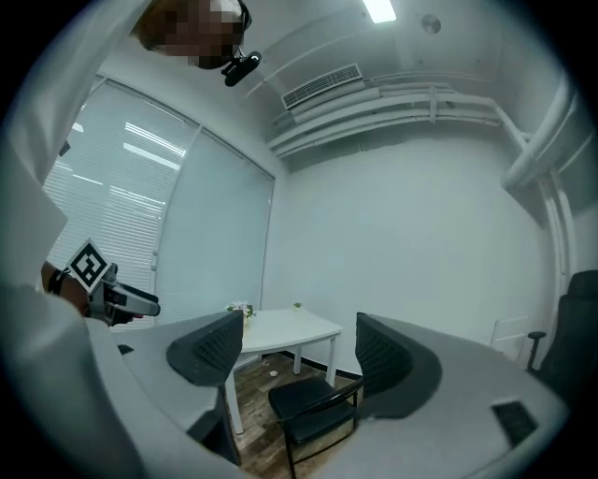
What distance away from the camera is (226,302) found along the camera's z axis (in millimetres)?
1223

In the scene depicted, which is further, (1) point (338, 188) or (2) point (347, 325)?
(1) point (338, 188)

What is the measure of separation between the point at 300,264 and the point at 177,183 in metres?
1.48

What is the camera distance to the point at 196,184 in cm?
101.0

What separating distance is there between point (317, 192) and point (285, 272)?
1125 millimetres

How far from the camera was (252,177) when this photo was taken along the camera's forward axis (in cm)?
152.3

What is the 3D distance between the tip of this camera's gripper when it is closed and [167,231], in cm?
122.7

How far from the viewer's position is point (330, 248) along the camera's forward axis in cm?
153.1

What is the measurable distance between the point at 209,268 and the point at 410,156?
2368mm

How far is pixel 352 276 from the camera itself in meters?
1.34

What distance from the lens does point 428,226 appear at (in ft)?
3.38

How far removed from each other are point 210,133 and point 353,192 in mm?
1638

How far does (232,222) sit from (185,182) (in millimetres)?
558

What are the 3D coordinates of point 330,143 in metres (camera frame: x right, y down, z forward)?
(0.473, -1.507, 1.824)

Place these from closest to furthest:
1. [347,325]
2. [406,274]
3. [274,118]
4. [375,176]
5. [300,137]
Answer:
[406,274]
[347,325]
[375,176]
[300,137]
[274,118]

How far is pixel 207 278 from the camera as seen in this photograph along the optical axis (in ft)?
3.59

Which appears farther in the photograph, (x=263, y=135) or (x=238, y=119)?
(x=263, y=135)

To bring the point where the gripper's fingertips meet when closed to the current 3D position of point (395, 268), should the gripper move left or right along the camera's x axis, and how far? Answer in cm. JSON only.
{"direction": "right", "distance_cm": 89.9}

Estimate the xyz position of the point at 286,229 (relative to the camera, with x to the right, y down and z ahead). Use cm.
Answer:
(-17.0, -20.0, 191.9)

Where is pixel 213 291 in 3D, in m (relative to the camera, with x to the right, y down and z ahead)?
(-0.768, 0.425, 1.126)

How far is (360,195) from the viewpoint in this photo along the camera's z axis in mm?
1457

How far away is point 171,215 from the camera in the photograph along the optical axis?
2.798 ft

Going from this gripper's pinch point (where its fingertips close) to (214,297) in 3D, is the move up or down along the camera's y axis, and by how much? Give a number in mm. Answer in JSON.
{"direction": "down", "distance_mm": 435}

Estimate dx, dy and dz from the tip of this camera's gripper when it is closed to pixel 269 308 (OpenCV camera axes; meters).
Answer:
(-0.360, 0.752, 1.561)

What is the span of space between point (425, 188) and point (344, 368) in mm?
2022

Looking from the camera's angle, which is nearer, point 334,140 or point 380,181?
point 380,181

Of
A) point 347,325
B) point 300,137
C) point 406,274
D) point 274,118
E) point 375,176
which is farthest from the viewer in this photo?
point 274,118
